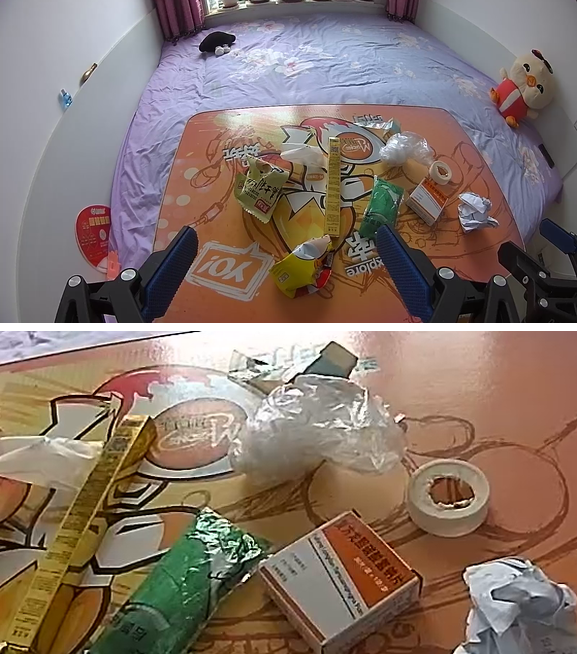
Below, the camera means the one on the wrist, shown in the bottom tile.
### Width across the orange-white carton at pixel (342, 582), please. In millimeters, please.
52 mm

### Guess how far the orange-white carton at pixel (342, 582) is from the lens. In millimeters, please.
258 mm

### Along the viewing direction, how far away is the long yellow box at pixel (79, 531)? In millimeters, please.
290 mm

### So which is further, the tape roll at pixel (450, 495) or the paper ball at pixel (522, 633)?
The tape roll

